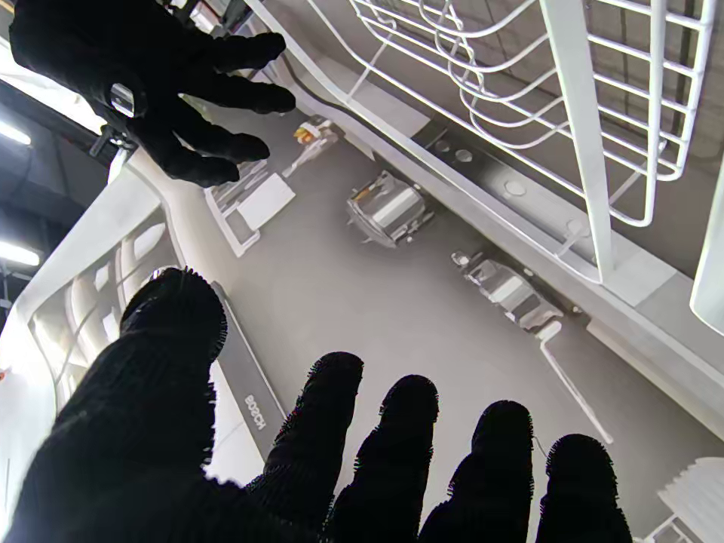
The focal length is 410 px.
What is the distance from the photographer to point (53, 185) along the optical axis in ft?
13.127

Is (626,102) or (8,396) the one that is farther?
(8,396)

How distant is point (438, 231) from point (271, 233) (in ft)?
0.956

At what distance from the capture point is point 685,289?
1.352 feet

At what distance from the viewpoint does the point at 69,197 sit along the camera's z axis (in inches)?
160.55

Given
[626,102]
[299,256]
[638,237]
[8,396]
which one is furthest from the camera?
[8,396]

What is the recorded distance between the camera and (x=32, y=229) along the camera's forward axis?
3762 mm

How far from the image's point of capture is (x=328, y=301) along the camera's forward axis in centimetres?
57.9

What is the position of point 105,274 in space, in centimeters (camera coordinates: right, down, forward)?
(-56.2, 0.6, 88.9)

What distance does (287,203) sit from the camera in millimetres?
719

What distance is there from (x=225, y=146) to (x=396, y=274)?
30.5cm

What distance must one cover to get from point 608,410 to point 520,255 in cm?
19.2

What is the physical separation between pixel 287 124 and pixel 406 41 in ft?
1.497

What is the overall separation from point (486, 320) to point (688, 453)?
0.694 feet

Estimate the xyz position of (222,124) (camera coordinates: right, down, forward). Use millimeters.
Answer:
(-327, -343, 970)

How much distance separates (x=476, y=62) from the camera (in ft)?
1.241

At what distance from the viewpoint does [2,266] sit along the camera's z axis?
3.290 meters

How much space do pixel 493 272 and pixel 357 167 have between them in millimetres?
309

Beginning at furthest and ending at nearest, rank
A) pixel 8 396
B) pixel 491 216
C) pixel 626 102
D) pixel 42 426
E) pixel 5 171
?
pixel 5 171
pixel 8 396
pixel 42 426
pixel 491 216
pixel 626 102

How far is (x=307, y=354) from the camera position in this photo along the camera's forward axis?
0.550 meters

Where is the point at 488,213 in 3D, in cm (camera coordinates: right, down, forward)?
(16.5, -7.6, 54.7)

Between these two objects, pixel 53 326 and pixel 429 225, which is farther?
pixel 53 326

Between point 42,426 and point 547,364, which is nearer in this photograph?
point 547,364
